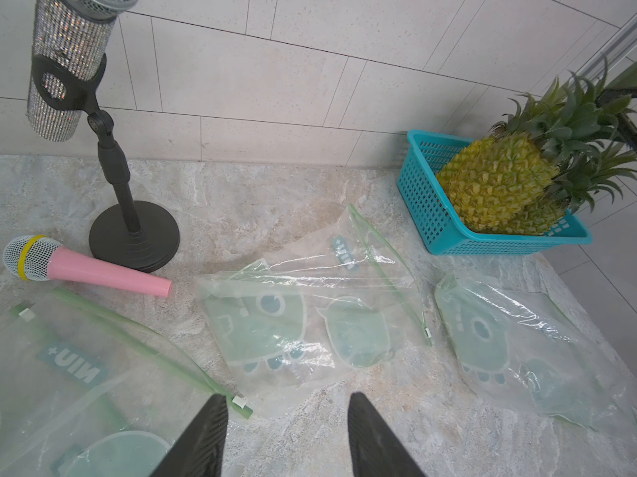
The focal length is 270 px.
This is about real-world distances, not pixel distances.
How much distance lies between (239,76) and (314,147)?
8.00 inches

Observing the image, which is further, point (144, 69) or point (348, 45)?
point (348, 45)

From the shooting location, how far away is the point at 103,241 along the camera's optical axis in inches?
12.65

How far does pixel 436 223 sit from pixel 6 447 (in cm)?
62.0

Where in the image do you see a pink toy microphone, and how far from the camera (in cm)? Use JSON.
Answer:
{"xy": [92, 272], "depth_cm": 28.3}

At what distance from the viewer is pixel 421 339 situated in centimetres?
43.6

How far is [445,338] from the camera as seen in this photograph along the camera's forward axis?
0.454m

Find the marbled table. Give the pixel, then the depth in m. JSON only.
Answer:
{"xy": [291, 186], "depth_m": 0.514}

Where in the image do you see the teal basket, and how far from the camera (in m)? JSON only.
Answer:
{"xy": [427, 198], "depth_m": 0.531}

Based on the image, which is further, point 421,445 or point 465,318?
point 465,318

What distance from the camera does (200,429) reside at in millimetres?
69

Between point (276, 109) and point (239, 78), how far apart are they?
81mm

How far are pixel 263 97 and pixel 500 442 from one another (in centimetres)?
60.6

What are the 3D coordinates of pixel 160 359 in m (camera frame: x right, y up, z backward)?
(-0.184, -0.132, -0.286)

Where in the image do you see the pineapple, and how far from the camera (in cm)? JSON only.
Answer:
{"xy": [493, 182], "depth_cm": 51.6}

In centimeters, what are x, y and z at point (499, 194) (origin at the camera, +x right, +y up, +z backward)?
(31.7, 7.0, -51.3)

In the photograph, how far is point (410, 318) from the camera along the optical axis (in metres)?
0.449

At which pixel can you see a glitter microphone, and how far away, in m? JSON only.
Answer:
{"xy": [67, 62], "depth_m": 0.178}

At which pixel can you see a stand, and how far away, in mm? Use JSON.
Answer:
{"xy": [134, 239], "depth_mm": 334}

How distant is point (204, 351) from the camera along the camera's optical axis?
0.309m

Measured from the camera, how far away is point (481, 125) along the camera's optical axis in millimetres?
682

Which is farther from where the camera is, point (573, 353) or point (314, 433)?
point (573, 353)

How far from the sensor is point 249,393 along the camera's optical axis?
30.4cm
